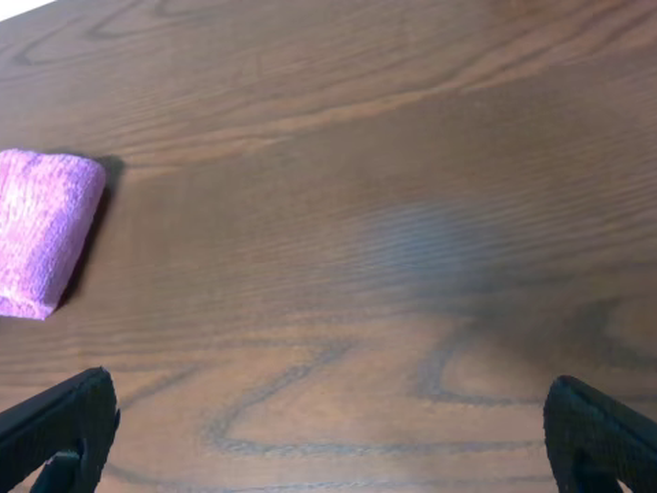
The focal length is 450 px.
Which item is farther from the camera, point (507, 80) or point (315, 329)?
point (507, 80)

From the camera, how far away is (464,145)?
0.330 meters

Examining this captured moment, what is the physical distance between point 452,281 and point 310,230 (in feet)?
0.361

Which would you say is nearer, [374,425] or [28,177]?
[374,425]

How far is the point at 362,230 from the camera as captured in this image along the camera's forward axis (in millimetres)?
323

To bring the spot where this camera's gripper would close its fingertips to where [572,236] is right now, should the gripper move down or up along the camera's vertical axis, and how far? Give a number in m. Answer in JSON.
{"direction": "up", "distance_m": 0.041}

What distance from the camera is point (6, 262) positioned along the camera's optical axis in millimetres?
350

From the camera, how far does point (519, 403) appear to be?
25.1 cm

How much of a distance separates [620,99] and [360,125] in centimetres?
18.8

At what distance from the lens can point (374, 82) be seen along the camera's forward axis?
0.379 metres

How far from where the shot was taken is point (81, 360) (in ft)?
1.115

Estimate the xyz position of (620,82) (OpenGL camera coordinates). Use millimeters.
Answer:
(210, 118, -317)

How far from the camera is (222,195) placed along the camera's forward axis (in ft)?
1.219

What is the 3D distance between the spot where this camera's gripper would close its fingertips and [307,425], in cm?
19.8

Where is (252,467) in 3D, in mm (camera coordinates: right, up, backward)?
(-47, -137, -275)

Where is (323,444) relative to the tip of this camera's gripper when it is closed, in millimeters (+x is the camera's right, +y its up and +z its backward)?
(-2, -86, -174)

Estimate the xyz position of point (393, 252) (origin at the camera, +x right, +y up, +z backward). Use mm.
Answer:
(45, -4, -309)

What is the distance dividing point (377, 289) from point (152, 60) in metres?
0.364

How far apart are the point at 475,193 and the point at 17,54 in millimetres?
595

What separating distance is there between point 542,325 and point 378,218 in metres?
0.128

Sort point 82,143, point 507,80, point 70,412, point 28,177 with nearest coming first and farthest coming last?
point 70,412 → point 507,80 → point 28,177 → point 82,143

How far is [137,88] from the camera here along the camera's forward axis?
0.461m

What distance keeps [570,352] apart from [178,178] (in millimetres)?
327

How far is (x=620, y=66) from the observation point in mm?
323

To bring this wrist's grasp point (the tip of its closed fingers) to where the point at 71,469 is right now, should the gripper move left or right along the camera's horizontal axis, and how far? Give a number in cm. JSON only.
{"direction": "left", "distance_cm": 4.7}

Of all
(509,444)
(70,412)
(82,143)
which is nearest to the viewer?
(70,412)

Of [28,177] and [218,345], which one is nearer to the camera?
[218,345]
